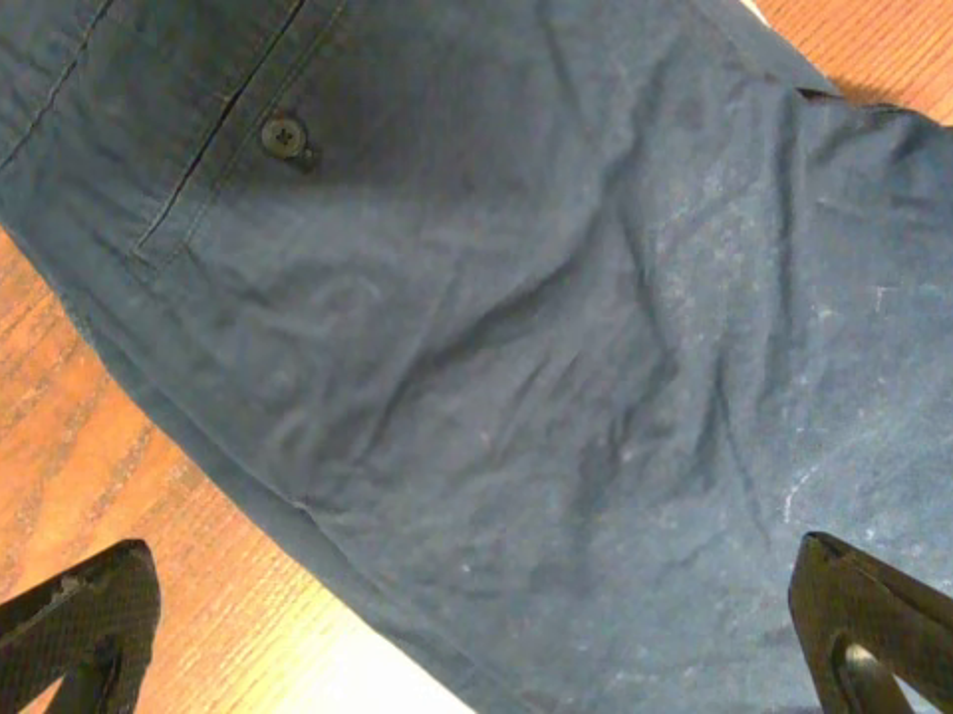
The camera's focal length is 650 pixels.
With the camera unmoved, the horizontal direction the dark button must move in to be centred is right.
Carrying the cloth seen at (578, 314) to the dark button means a horizontal move to the left in the frame.
best vertical move in the frame to get away from the dark button: down
In image terms, the vertical direction the cloth seen at (578, 314) must move to reach the dark button is up.
